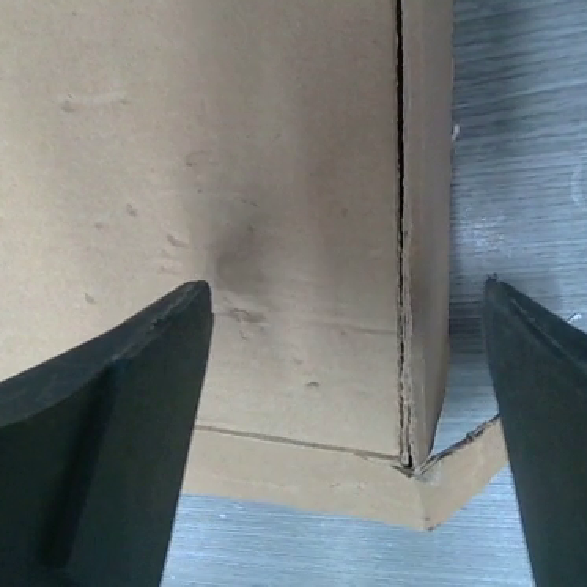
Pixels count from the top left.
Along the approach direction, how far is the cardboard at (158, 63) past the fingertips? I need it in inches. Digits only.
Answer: 1.3
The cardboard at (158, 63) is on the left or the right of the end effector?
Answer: left
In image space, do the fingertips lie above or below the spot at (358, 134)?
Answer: below
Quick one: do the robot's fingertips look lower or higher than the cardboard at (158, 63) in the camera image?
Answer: lower
